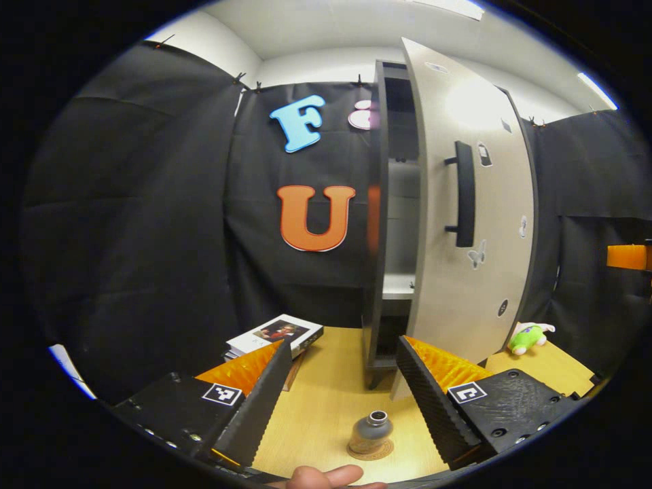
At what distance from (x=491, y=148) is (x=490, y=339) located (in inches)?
16.06

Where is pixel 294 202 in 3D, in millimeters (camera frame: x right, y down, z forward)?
(-127, -187, 841)

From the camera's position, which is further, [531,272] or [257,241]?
[257,241]

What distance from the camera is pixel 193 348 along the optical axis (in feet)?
2.203

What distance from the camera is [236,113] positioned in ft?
2.630

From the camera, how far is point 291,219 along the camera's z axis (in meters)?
0.844

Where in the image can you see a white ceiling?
(322, 27)

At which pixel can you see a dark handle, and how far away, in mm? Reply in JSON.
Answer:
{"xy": [464, 193], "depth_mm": 207}

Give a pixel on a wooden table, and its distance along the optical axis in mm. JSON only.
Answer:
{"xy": [322, 408], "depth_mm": 369}

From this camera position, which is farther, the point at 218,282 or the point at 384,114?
the point at 218,282

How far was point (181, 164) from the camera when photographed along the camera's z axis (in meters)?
0.620

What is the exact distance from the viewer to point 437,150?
21.0 centimetres

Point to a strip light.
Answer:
(596, 89)

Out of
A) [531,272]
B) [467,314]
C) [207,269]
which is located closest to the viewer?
[467,314]

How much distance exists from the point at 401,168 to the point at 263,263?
657 mm

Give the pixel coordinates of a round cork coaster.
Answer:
(370, 449)

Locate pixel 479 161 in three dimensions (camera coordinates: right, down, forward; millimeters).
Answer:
(213, -136, 229)

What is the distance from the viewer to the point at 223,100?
0.688 metres

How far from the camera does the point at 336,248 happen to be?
2.693 ft

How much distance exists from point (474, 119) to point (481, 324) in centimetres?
38.9

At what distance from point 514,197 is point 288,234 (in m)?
0.754

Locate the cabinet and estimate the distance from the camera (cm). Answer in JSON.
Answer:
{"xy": [379, 224], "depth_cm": 35.6}

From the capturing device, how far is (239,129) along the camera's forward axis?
83.1 cm
